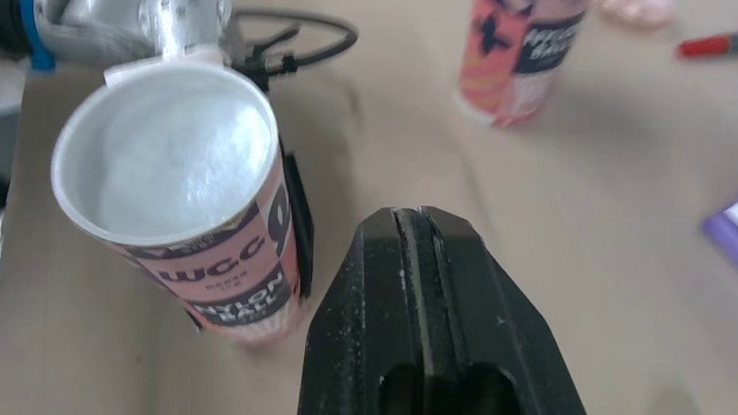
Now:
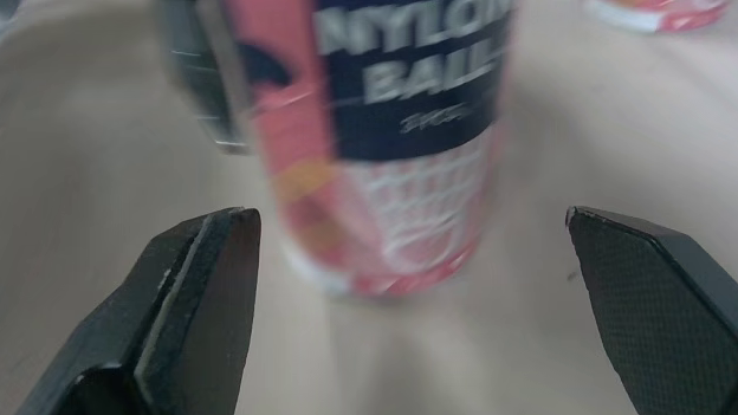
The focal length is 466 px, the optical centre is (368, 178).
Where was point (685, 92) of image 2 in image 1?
[489, 180]
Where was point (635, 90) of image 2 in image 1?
[461, 175]
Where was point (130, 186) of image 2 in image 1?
hidden
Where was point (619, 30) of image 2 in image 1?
[470, 118]
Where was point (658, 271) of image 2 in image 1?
on the gripper
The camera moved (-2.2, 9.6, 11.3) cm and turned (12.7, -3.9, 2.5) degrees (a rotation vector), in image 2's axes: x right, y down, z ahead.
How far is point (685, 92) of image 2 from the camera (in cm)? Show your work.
Match in image 1: (489, 180)
Lens distortion: small
With the camera's turn undone = (489, 180) rotated by (-12.7, 3.9, -2.5) degrees = (529, 280)
Parallax in y = 280 − 92 = 188 px
Pixels from centre = 280 − 178 = 102 px
Depth = (focal length × move down − pixels from centre × move ahead) ÷ parallax = (466 × 9.6 − 102 × 11.3) ÷ 188 = (4473.6 − 1152.6) ÷ 188 = 3321 ÷ 188 = 17.7 cm
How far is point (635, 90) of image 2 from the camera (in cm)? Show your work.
Match in image 1: (461, 175)
Lens distortion: small
With the camera's turn undone = (461, 175) rotated by (-12.7, 3.9, -2.5) degrees = (499, 276)
Parallax in y = 276 − 90 = 186 px
Pixels from centre = 276 − 178 = 98 px
Depth = (focal length × move down − pixels from centre × move ahead) ÷ parallax = (466 × 9.6 − 98 × 11.3) ÷ 186 = (4473.6 − 1107.4) ÷ 186 = 3366.2 ÷ 186 = 18.1 cm
